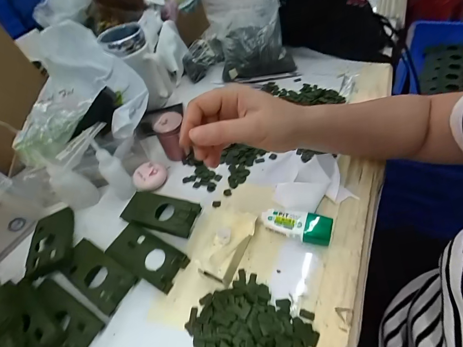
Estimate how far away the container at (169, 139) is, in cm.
40.6
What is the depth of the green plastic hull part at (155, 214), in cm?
35.0
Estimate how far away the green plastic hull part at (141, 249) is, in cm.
31.8
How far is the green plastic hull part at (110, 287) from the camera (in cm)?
30.9
